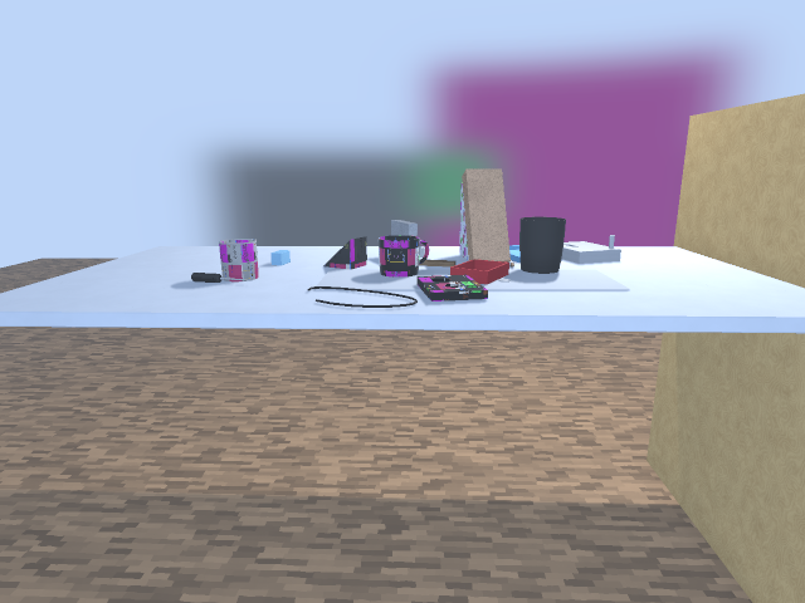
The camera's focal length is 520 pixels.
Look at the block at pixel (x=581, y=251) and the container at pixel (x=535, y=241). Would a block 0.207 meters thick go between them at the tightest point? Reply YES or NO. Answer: NO
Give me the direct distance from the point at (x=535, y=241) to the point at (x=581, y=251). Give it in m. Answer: 0.208
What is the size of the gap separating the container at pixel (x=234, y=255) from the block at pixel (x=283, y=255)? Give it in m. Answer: 0.119
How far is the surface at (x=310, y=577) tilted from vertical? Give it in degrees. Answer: 90
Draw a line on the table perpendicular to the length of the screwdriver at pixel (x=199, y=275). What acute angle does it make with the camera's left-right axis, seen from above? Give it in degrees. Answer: 74
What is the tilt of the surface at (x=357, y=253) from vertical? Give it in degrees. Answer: 0
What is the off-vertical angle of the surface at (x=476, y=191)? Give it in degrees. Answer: 25
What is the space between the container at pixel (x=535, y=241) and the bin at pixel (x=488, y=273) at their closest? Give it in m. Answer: 0.051
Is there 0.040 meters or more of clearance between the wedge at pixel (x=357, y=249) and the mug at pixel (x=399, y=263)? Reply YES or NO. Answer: YES
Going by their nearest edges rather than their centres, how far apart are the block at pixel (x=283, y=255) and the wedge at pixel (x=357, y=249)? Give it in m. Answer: 0.105
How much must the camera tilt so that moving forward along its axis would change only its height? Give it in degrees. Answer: 75
